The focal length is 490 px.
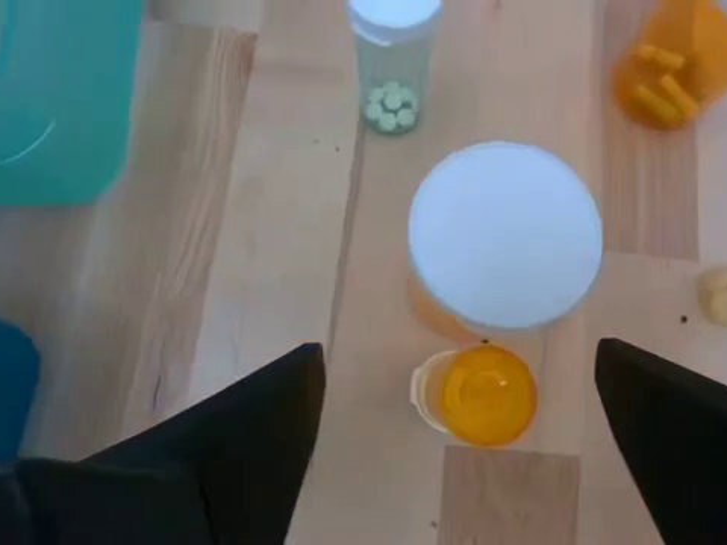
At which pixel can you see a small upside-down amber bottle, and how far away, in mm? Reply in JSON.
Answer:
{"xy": [483, 395], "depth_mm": 106}

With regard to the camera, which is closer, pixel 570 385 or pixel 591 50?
pixel 570 385

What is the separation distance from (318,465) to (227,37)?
16.7 centimetres

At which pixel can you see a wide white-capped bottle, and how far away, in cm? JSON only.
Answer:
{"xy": [506, 238], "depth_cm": 10.8}

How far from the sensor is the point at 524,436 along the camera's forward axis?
0.166m

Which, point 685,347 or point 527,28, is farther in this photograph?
point 527,28

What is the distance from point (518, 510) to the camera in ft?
0.530

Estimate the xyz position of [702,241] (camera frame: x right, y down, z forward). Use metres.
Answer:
(0.130, -0.012, 0.176)

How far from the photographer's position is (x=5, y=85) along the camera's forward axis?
13.0 centimetres

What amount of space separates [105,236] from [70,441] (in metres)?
0.070

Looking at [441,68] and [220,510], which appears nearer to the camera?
[220,510]

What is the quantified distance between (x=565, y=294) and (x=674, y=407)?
3.7cm

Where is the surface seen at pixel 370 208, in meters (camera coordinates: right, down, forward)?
(0.003, -0.024, 0.184)

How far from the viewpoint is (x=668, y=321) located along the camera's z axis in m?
0.170

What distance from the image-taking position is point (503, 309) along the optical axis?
105mm

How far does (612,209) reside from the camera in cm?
18.0

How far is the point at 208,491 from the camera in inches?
2.47

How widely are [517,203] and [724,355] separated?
0.122m

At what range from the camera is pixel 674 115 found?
0.588ft
